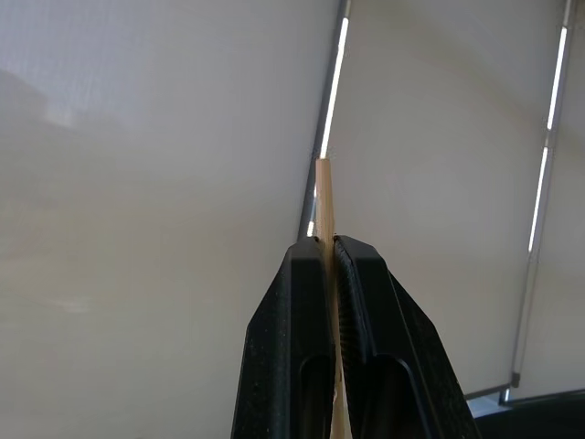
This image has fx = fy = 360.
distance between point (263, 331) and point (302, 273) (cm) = 1.4
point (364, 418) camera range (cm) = 6.5
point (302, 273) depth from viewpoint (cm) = 7.4
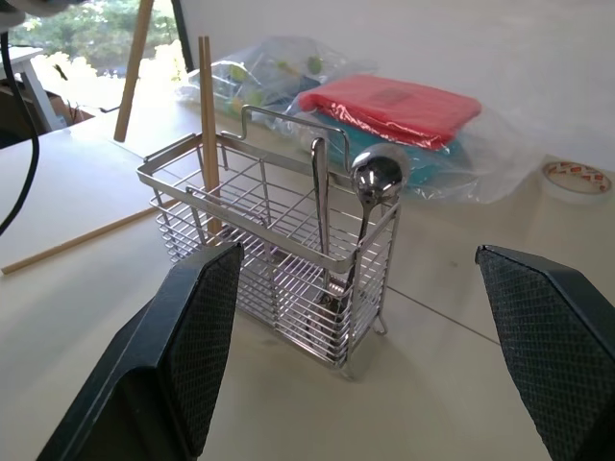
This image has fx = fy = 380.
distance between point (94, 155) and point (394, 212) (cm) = 56.5
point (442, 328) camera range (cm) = 35.2
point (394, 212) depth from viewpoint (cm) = 27.2
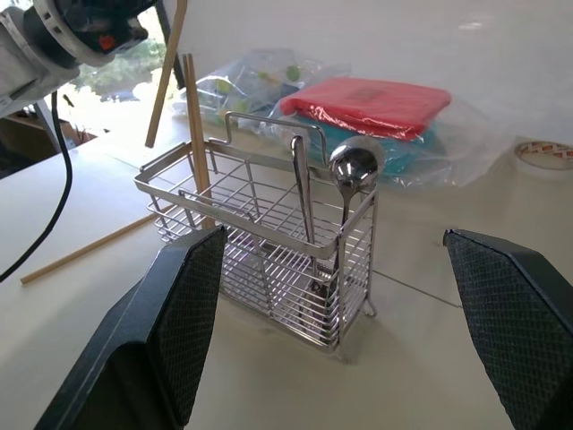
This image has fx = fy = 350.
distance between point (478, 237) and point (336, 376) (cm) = 24.9
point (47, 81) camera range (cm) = 28.1
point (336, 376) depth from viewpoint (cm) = 29.9
